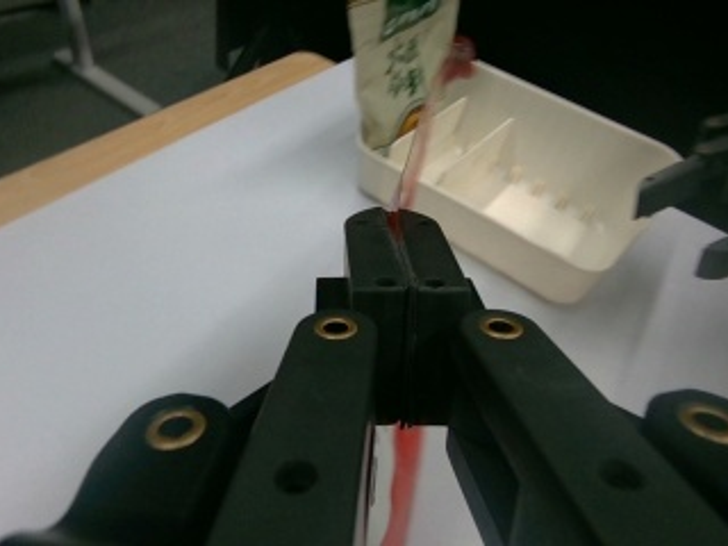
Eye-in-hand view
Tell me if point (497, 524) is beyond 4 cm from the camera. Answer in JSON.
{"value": true}
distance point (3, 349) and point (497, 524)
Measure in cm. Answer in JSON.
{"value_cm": 32.1}
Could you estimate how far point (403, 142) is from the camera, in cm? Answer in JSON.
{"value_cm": 40.1}
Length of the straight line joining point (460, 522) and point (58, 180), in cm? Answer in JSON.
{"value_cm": 40.5}
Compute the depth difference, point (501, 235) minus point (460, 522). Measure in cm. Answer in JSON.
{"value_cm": 10.2}
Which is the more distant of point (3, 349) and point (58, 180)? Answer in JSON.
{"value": "point (58, 180)"}
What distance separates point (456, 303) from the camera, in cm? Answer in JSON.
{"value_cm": 8.4}
